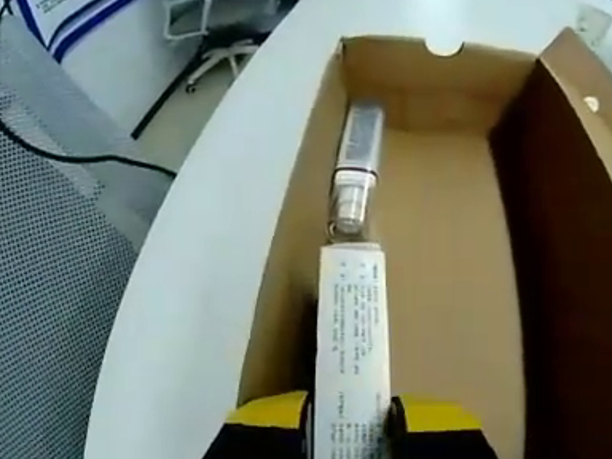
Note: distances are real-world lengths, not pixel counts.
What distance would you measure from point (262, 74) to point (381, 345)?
1.154ft

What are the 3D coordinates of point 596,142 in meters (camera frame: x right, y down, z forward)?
(0.163, -0.052, 0.134)

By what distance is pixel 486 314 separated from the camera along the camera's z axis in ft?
0.572

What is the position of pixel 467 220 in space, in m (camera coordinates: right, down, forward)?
(0.111, -0.006, 0.213)

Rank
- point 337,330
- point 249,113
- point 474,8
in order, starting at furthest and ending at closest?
1. point 474,8
2. point 249,113
3. point 337,330

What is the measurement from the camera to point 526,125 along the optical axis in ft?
0.677

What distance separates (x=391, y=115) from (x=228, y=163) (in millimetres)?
144

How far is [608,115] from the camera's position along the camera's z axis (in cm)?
19.7

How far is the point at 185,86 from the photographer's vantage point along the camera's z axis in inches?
75.28

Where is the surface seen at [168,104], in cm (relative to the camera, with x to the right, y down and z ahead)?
(-85.4, -75.3, 183.4)

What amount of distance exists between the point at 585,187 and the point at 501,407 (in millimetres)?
130

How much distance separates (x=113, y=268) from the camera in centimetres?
26.5

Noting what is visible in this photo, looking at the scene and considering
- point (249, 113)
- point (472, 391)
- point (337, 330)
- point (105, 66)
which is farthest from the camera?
point (105, 66)

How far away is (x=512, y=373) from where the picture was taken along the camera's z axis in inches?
5.94

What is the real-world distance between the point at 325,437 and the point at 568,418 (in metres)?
0.130

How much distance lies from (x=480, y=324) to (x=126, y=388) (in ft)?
0.747

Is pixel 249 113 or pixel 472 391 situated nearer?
pixel 472 391

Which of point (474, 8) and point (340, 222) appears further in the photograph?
point (474, 8)

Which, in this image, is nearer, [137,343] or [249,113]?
[137,343]

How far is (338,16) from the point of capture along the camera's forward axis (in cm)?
46.3

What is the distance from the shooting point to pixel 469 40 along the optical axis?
0.382 m

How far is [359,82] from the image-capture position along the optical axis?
242mm

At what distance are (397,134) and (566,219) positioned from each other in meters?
0.157
